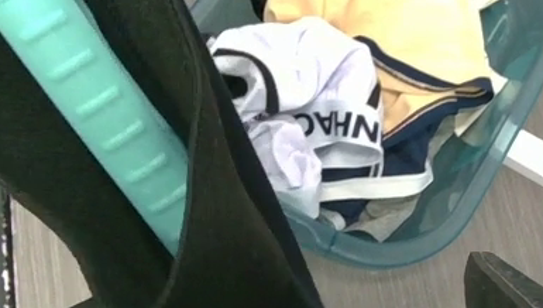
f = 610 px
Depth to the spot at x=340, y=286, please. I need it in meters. roughly 0.479 m
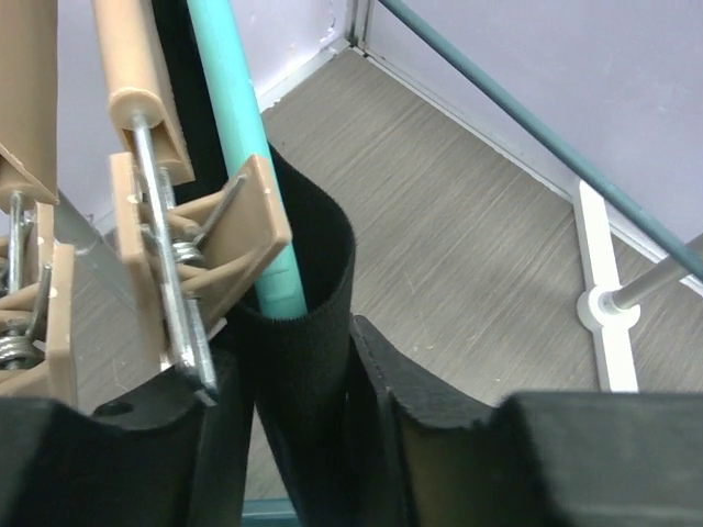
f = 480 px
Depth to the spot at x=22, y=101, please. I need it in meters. roughly 0.092 m
